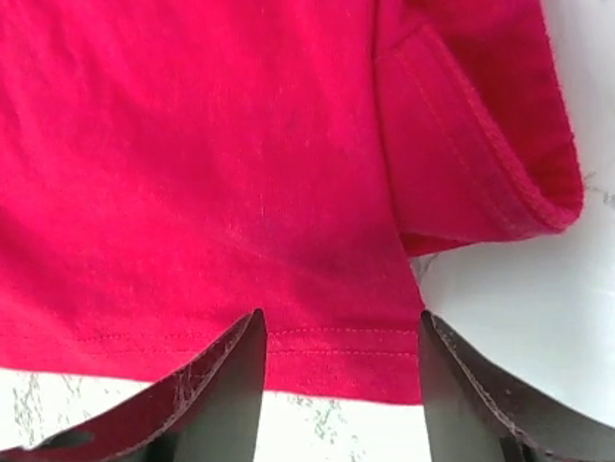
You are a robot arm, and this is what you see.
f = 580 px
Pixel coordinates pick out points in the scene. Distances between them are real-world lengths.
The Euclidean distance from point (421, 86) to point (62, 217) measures 12 cm.
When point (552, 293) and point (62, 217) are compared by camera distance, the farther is point (62, 217).
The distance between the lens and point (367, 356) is 16 cm.
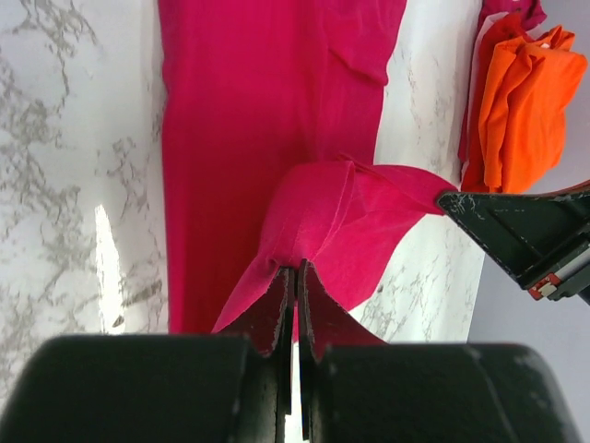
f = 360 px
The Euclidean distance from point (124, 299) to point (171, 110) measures 12 cm.
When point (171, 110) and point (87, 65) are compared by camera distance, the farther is point (171, 110).
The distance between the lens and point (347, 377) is 3 cm.
